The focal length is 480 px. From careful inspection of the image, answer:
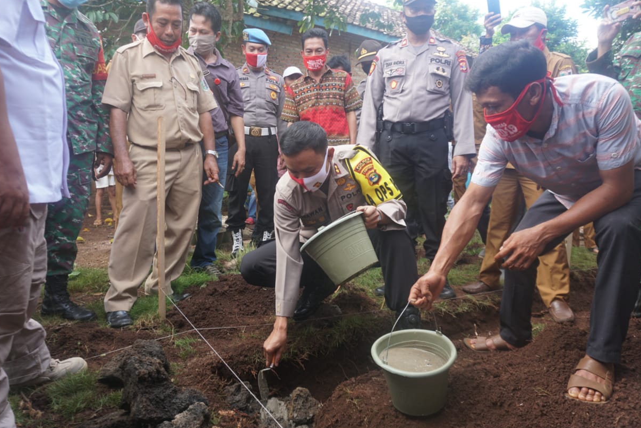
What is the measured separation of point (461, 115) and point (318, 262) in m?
1.97

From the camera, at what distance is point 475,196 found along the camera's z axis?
102 inches

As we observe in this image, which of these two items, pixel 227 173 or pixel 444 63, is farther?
pixel 227 173

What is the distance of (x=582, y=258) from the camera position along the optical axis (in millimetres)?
4957

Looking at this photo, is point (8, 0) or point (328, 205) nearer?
point (8, 0)

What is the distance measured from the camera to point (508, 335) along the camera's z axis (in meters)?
2.82

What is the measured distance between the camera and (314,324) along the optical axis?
3.41m

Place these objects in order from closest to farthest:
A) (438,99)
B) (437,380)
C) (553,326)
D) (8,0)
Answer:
(8,0) < (437,380) < (553,326) < (438,99)

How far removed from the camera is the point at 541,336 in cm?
273

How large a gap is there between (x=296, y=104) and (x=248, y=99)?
0.60 m

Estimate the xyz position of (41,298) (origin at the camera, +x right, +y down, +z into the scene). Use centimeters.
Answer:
(-223, 67, 377)

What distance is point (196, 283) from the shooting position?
13.5 ft

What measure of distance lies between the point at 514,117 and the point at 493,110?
100mm

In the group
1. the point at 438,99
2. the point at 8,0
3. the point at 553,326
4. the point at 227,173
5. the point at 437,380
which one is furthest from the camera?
the point at 227,173

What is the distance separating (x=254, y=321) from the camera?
350 centimetres

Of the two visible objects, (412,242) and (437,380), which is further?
(412,242)

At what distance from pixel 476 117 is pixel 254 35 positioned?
2533mm

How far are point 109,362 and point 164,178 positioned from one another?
1.24 meters

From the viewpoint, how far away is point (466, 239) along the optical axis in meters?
2.56

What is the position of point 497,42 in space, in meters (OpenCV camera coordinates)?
(10.07, -9.76, 27.06)

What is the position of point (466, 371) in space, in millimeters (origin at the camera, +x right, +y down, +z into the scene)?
(765, 829, 2514)

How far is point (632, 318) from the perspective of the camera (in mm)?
3189

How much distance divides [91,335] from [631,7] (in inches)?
182
